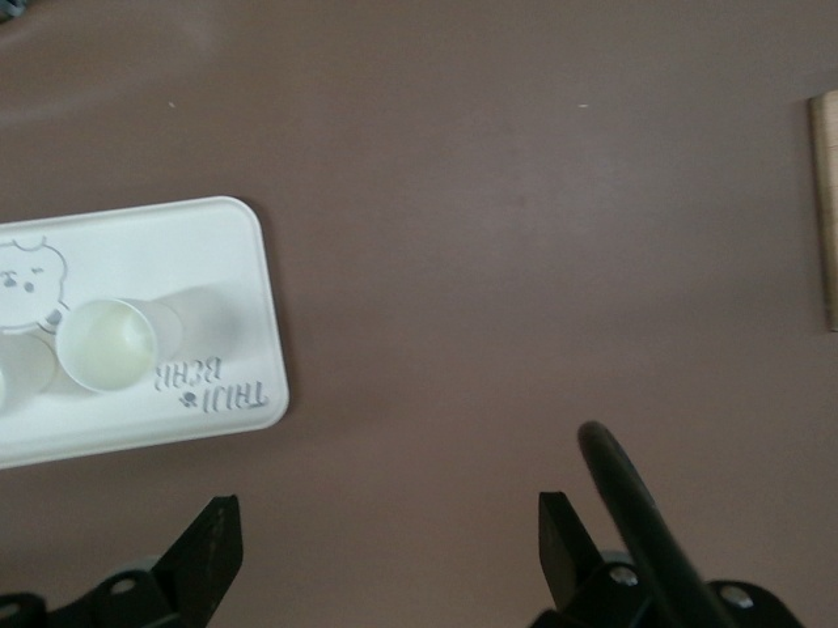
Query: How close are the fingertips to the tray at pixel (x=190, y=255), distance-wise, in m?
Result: It's 0.386 m.
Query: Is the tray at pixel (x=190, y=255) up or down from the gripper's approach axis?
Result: It's up in the gripper's frame.
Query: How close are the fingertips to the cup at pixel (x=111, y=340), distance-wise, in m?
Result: It's 0.389 m.
